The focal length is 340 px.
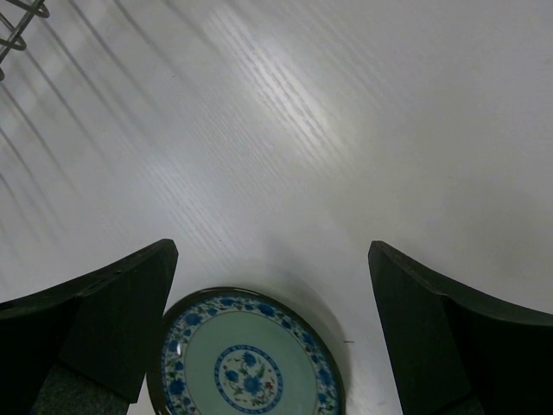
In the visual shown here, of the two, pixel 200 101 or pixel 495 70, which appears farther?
pixel 200 101

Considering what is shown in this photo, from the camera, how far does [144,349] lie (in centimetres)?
11.7

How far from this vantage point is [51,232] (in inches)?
11.42

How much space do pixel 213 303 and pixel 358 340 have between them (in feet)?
0.342

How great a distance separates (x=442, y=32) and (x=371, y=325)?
0.186 metres

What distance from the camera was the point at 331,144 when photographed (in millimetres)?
220

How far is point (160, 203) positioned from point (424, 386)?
0.719ft

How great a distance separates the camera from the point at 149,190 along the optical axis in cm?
25.9

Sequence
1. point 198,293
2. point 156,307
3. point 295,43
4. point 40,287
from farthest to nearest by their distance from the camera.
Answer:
point 40,287 → point 198,293 → point 295,43 → point 156,307

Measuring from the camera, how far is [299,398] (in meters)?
0.239

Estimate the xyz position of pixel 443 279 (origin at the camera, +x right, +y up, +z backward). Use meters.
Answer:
(0.046, -0.021, -0.097)

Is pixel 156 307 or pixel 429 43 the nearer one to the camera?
pixel 156 307

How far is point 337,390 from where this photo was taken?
0.722 feet

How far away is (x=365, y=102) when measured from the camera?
0.693ft

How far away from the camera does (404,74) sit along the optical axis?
20.4cm

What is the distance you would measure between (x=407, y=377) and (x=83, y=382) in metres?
0.090

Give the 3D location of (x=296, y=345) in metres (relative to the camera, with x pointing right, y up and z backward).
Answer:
(0.009, -0.097, -0.235)

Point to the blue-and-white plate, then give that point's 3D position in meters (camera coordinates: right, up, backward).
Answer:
[250,363], at (-0.025, -0.116, -0.248)
